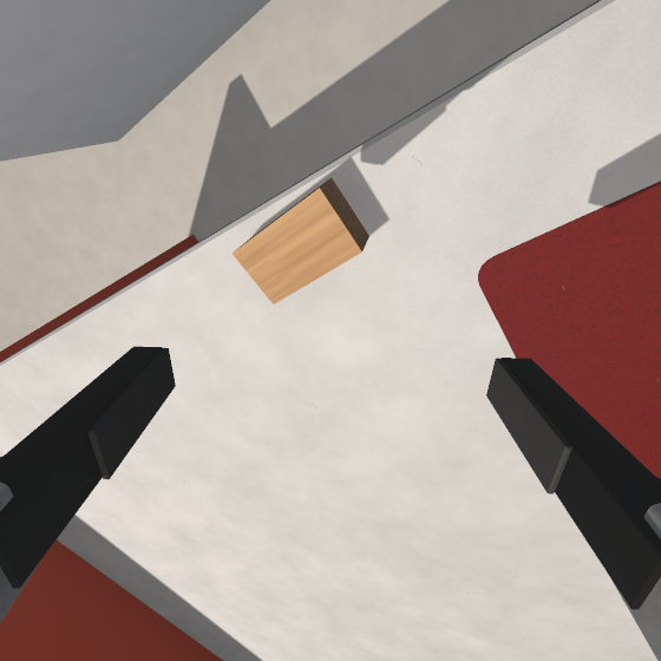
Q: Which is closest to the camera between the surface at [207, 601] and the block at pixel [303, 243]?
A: The block at pixel [303, 243].
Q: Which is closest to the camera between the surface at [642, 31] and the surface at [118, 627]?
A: The surface at [642, 31].
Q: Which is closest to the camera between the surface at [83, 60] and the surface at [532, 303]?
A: The surface at [532, 303].
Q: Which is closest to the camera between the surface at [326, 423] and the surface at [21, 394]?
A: The surface at [326, 423].
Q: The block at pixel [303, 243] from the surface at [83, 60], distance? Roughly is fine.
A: About 58 centimeters.
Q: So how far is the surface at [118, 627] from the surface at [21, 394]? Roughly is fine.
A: About 45 centimeters.
